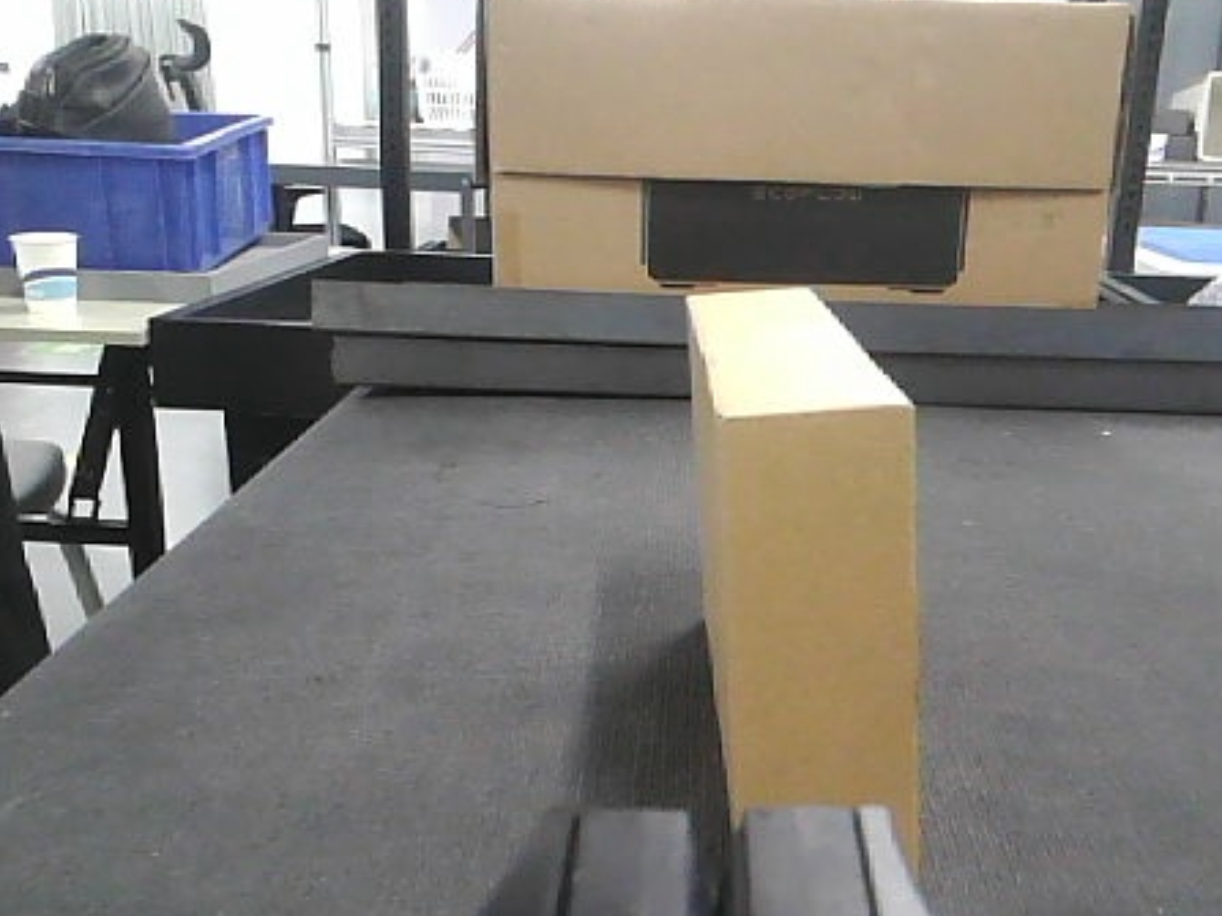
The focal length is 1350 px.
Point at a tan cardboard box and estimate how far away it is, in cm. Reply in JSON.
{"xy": [851, 146], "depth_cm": 100.3}
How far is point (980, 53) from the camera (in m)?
0.989
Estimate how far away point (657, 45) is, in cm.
97.3
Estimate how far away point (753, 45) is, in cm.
97.7
